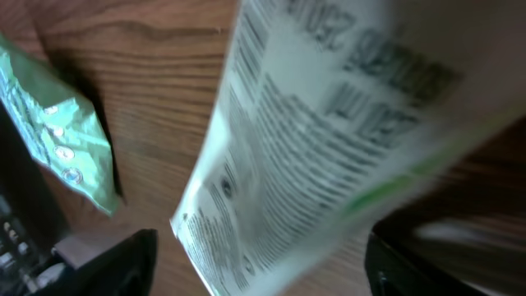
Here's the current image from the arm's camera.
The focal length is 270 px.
the green barcoded packet near (x=52, y=113) horizontal side vs hand	Left
the green barcoded packet near (x=52, y=113) along-axis offset from the fingertips	7.9 cm
